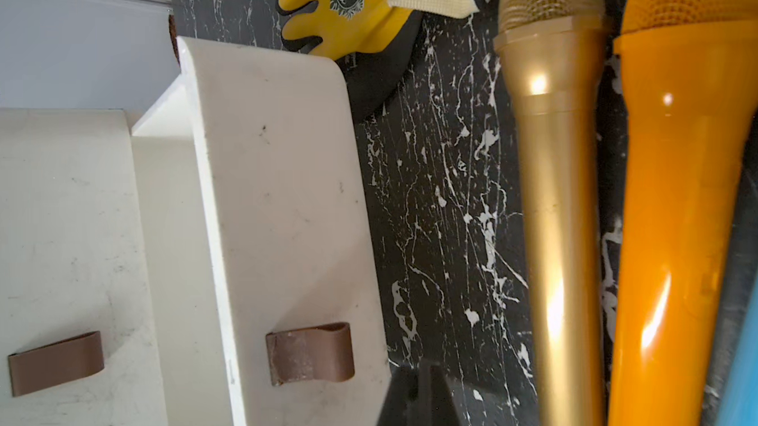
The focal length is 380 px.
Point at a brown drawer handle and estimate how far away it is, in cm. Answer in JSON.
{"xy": [67, 360], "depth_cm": 20.2}
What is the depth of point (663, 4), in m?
0.122
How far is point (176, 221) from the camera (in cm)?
24.9
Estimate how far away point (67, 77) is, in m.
0.633
